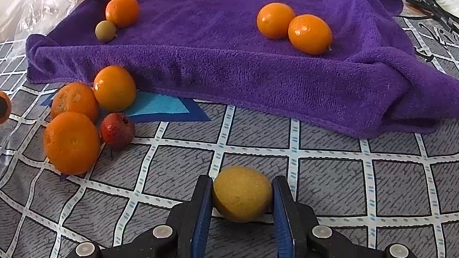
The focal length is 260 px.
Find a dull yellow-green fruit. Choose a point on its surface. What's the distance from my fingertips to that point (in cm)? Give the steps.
Where the fingertips would meet: at (244, 188), depth ≈ 12.9 cm
Dull yellow-green fruit: at (242, 192), depth ≈ 10.3 cm
Ahead = object depth - fingertip depth = 10.3 - 12.9 = -2.6 cm
Right of the fingertips ≈ -0.1 cm
Down from the fingertips ≈ -0.6 cm
Straight-line distance = √(ahead² + right² + down²) = √((-2.6)² + (-0.1)² + (-0.6)²) = 2.7 cm
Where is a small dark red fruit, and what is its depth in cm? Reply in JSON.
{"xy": [117, 130], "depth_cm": 14.6}
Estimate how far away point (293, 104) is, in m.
0.152
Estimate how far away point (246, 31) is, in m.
0.226
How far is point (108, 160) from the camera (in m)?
0.149
